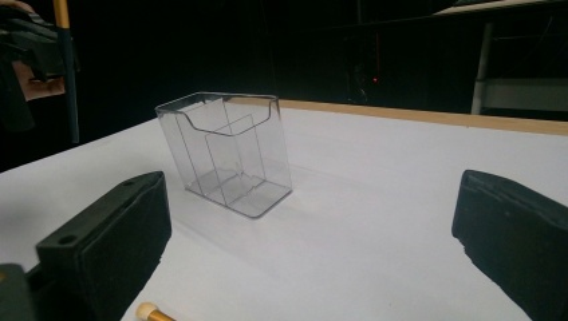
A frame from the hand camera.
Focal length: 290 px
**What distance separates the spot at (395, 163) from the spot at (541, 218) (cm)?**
27.7 cm

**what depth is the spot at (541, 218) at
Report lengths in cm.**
5.9 cm

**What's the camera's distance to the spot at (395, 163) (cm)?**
32.6 cm

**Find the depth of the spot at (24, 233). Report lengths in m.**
0.319 m

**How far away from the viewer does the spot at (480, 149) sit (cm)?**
32.7 cm

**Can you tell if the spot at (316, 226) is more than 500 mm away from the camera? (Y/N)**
N

